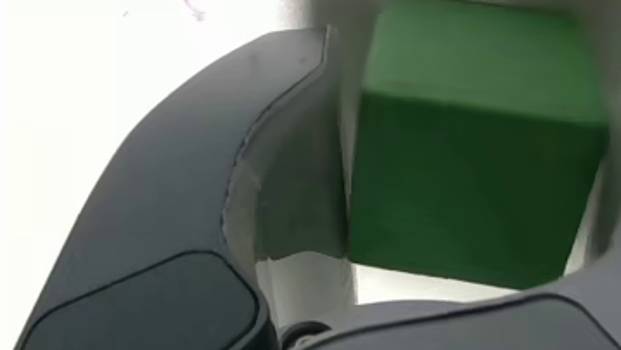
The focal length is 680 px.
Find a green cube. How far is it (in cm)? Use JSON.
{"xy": [481, 127], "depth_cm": 10.6}
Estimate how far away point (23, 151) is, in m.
0.187
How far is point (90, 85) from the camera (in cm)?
16.9
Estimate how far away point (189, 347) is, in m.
0.066
